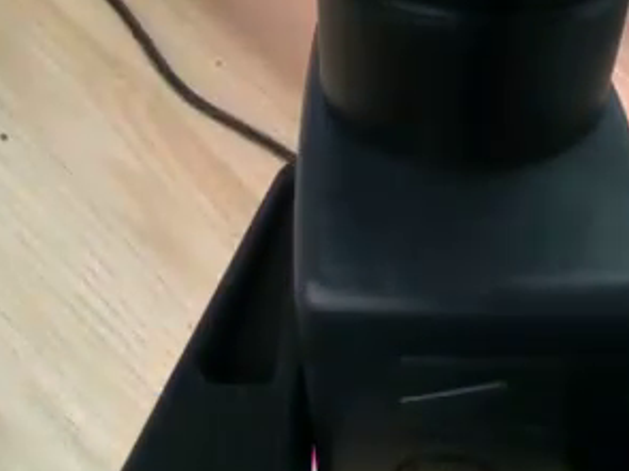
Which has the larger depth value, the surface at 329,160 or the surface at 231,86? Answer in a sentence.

Of the surface at 329,160 and the surface at 231,86, the more distant from the viewpoint is the surface at 231,86.

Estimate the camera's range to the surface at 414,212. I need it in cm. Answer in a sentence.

The range from the camera to the surface at 414,212 is 7 cm.

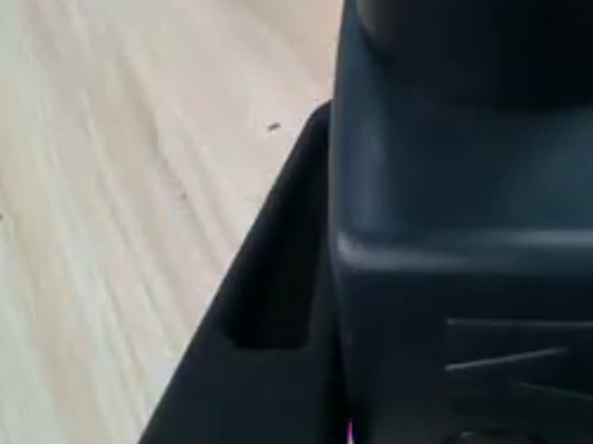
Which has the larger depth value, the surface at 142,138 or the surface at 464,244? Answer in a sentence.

Of the surface at 142,138 and the surface at 464,244, the more distant from the viewpoint is the surface at 142,138.

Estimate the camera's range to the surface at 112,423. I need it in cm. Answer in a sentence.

The range from the camera to the surface at 112,423 is 31 cm.

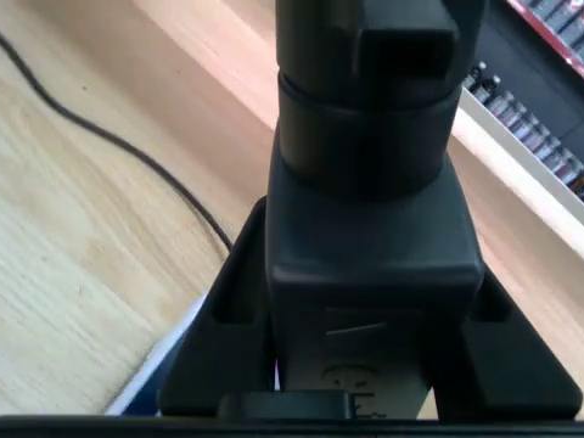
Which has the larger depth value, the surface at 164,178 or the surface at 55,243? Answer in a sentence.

Of the surface at 164,178 and the surface at 55,243, the more distant from the viewpoint is the surface at 164,178.

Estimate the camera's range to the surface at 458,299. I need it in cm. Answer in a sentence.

The range from the camera to the surface at 458,299 is 7 cm.

